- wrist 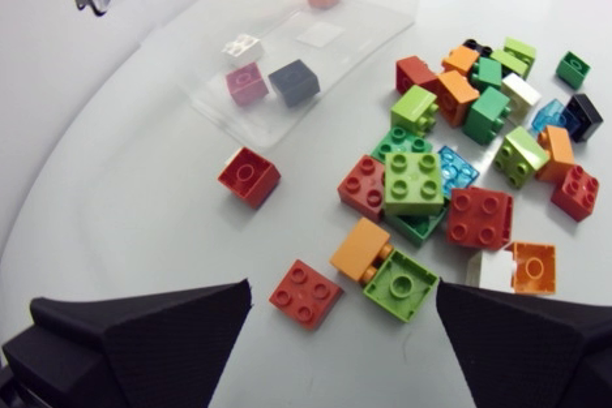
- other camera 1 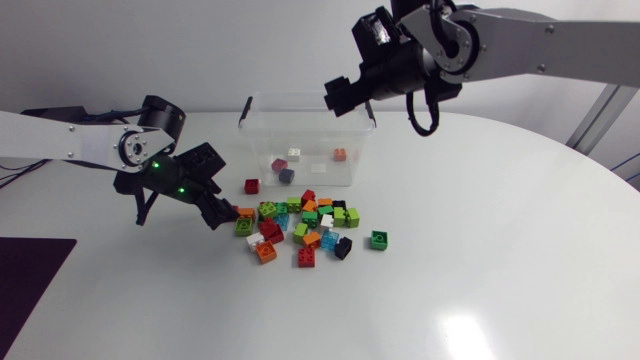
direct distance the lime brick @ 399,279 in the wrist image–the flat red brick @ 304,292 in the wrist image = 0.055 metres
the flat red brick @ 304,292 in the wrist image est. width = 0.033 metres
